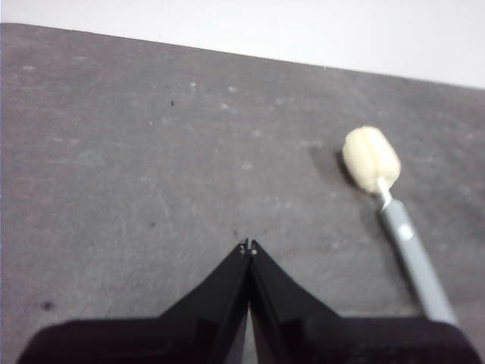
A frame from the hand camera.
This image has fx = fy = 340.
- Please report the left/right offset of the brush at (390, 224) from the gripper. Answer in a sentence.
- The left/right gap between the gripper fingers and the brush at (390, 224) measures 0.141 m to the right.
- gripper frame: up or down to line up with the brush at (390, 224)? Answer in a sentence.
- To aim directly at the brush at (390, 224), the end effector must shift, in its own frame, down.
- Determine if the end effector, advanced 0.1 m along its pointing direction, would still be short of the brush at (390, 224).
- yes
